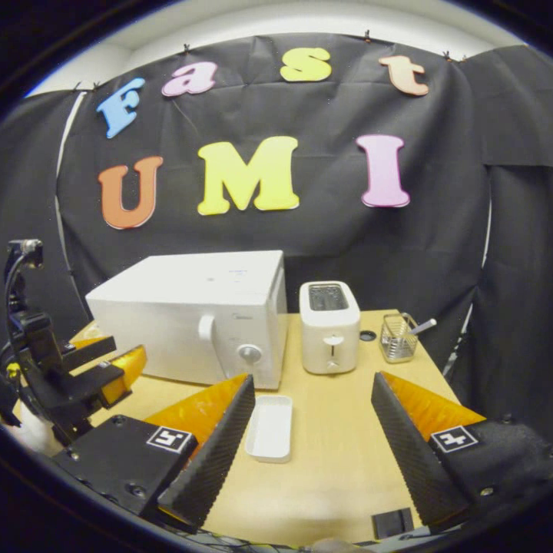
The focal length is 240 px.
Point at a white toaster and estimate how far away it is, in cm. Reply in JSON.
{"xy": [331, 329], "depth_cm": 47.1}
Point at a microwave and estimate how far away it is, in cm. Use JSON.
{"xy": [195, 326], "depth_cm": 39.4}
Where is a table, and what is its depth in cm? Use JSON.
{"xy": [333, 460], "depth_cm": 30.1}
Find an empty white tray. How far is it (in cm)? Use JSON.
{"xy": [270, 428], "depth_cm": 36.1}
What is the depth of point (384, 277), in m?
0.872
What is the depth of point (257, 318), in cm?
39.0
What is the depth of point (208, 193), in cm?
77.6
